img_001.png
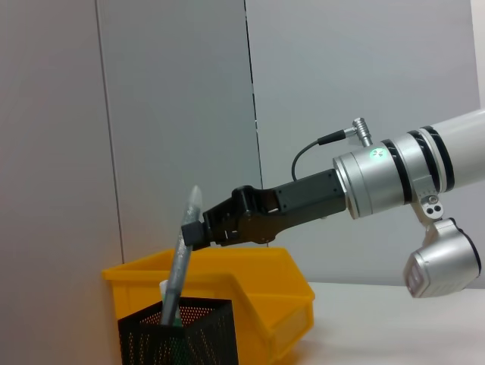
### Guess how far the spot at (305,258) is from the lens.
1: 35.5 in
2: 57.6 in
1

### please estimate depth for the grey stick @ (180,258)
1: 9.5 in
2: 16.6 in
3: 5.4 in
2

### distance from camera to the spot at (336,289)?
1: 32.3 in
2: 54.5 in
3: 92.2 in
1

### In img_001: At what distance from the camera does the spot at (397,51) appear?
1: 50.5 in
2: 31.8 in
2

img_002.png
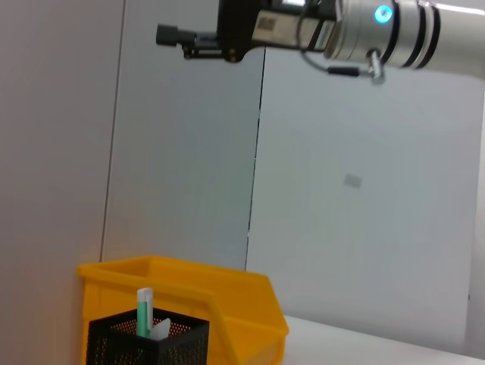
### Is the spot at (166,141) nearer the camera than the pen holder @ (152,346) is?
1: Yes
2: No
2

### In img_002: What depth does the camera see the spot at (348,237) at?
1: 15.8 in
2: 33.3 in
2

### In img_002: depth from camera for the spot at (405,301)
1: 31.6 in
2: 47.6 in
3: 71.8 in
1

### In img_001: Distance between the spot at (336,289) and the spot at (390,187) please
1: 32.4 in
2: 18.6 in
2

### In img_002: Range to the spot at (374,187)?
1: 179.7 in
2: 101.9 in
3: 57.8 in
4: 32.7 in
4

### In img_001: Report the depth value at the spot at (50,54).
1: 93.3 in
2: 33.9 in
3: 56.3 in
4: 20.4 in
4

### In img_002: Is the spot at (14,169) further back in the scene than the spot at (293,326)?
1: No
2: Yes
1

